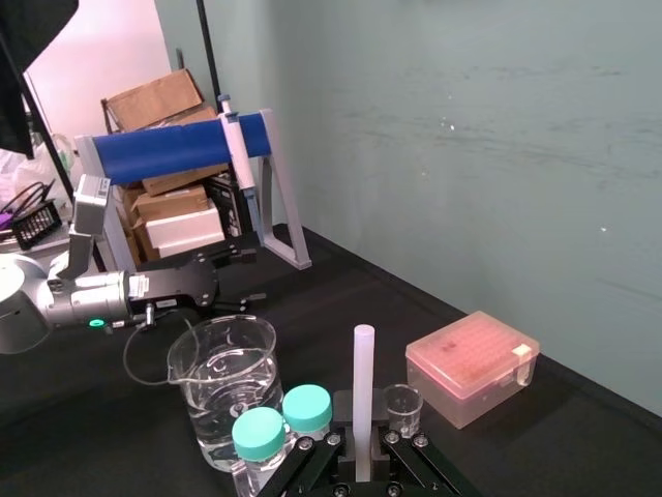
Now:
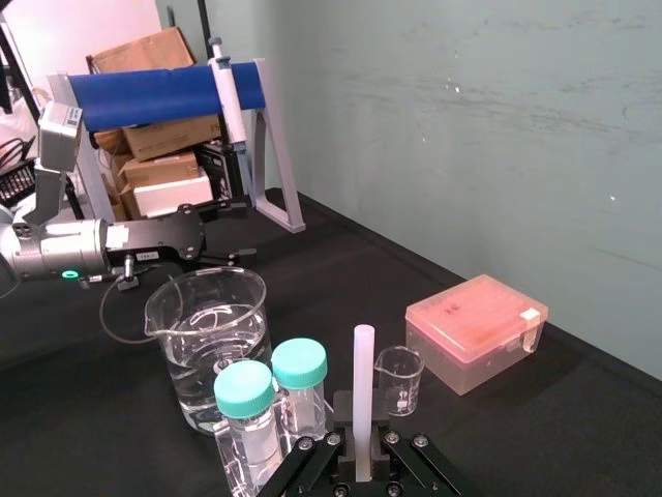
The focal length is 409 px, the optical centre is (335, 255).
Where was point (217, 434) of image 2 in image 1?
[235, 473]
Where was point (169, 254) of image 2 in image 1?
[186, 301]
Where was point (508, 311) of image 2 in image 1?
[501, 347]
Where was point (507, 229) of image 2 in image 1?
[506, 258]
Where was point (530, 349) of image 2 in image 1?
[524, 382]
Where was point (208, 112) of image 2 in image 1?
[218, 162]
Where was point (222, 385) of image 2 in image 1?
[239, 431]
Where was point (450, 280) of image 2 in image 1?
[451, 314]
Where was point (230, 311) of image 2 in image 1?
[243, 353]
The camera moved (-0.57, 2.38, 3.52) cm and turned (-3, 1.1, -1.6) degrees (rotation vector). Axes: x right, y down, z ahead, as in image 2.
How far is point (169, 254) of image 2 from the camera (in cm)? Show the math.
In image 1: (186, 301)
Lens distortion: small
Without the rotation = (186, 301) rotated by (3, -1.1, 1.6) degrees = (177, 275)
Shift in y = 275 - 254 = 21 px
Pixels from centre = 275 - 255 = 20 px
Depth = (focal length * move down - pixels from centre * move ahead) / shift = (409 * 2.38 - 20 * 3.52) / 21 = (973.42 - 70.4) / 21 = 903.02 / 21 = 43.0 cm
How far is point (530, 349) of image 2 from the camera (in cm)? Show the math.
In image 1: (524, 382)
Lens distortion: small
Without the rotation = (524, 382) rotated by (3, -1.1, 1.6) degrees = (509, 363)
Shift in x = 509 - 530 = -21 px
Pixels from centre = 509 - 335 = 174 px
Depth = (focal length * move right - pixels from centre * move ahead) / shift = (409 * (-0.57) - 174 * 3.52) / (-21) = (-233.13 - 612.48) / (-21) = -845.61 / (-21) = 40.3 cm
